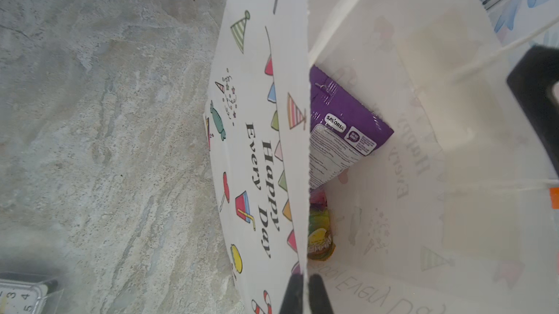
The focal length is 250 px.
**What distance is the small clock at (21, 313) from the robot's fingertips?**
around 29.2 centimeters

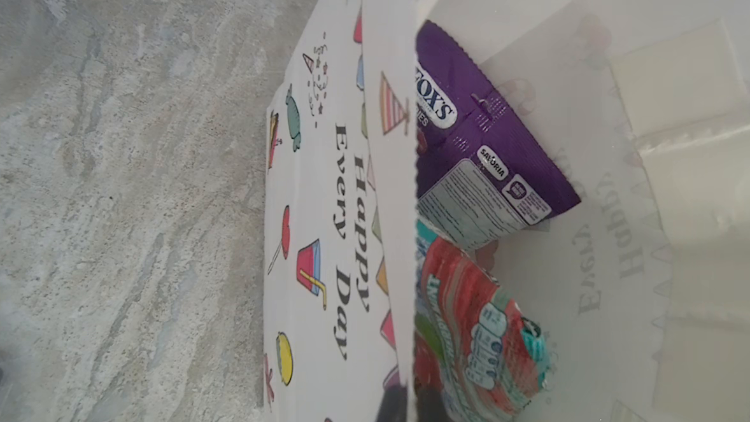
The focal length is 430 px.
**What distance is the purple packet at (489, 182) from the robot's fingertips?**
around 17.1 centimeters

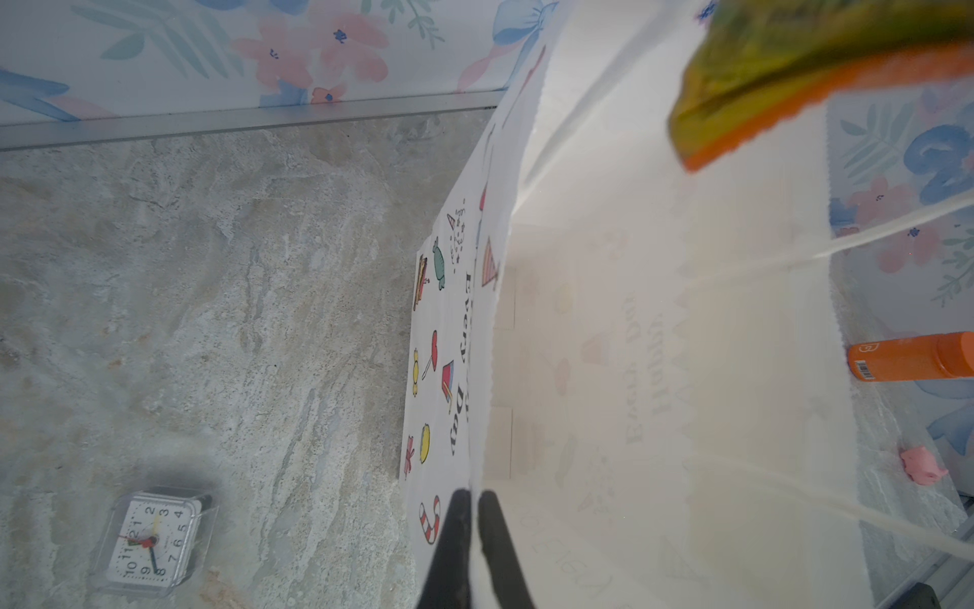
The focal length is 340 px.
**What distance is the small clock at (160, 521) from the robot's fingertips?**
around 30.1 centimeters

